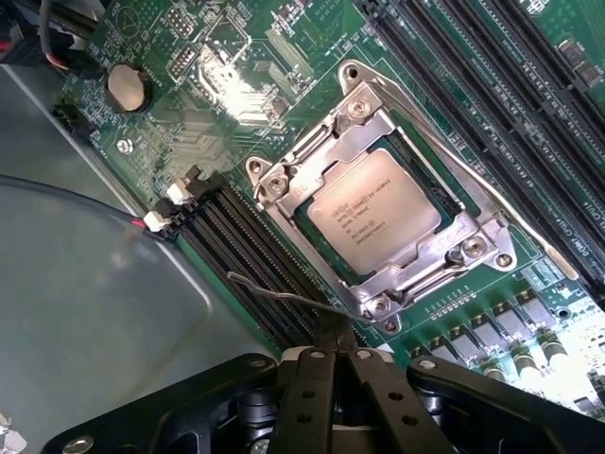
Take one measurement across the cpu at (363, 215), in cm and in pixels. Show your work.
True span: about 4.2 cm
Endpoints: (330, 243), (410, 177)
Span in the image = sqrt((410 - 330)^2 + (243 - 177)^2) = 104 px
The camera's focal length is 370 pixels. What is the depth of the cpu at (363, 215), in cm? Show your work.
Distance = focal length * true span / span in the image = 370 * 4.2 / 104 = 14.9 cm
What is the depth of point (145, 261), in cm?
17.6
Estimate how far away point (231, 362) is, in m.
0.11
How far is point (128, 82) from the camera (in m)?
0.17
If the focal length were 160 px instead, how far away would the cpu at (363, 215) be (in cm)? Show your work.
Distance = focal length * true span / span in the image = 160 * 4.2 / 104 = 6.5 cm
